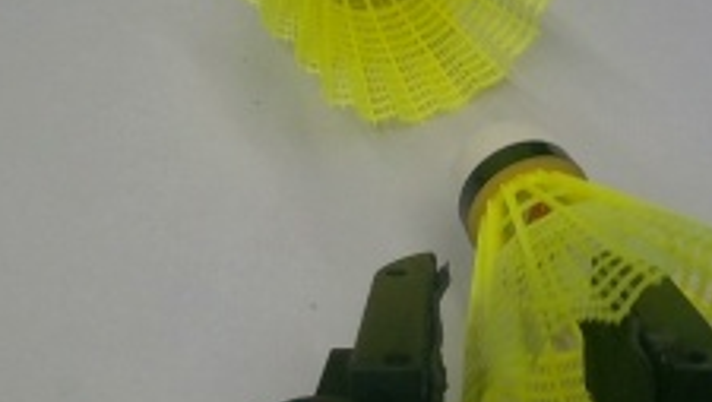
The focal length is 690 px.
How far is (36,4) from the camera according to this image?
0.220 meters

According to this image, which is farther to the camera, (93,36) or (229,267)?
(93,36)

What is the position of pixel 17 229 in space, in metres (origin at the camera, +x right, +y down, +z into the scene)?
(-0.076, 0.007, 0.170)

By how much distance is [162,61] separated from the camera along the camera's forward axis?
0.198 metres

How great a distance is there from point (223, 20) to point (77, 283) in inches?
3.43

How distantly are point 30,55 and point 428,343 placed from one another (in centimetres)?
16.9

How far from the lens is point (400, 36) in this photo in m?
0.186

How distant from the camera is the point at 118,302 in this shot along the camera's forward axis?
154 millimetres

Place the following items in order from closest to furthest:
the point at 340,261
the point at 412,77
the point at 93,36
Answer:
the point at 340,261 < the point at 412,77 < the point at 93,36

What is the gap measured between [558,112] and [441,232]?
4.7 cm

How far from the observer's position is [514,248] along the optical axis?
0.096 m

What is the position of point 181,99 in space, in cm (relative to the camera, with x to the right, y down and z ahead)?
(-4.4, -2.6, 18.9)

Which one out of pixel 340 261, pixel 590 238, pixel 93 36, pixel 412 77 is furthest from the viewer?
pixel 93 36

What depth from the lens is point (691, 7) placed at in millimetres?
190

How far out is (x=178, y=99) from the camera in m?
0.189

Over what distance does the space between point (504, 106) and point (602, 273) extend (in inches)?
3.70

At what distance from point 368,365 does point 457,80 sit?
0.388 feet

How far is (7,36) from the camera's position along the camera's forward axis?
0.696 ft

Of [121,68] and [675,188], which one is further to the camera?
[121,68]

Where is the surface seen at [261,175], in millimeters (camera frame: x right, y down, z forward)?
(-22, -6, 170)

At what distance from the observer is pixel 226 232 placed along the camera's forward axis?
0.161 m
